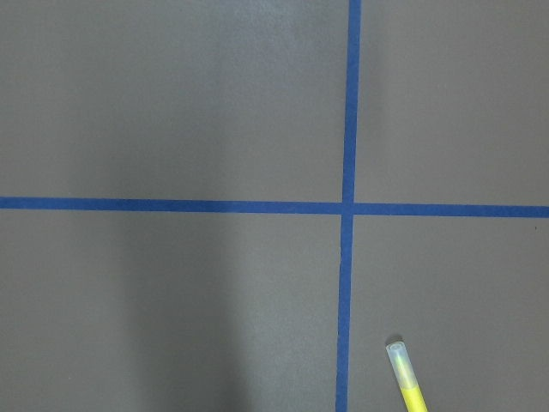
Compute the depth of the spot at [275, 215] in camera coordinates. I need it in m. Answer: around 0.332 m
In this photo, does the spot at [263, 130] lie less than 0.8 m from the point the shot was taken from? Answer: yep
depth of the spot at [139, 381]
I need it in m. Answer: around 0.340 m
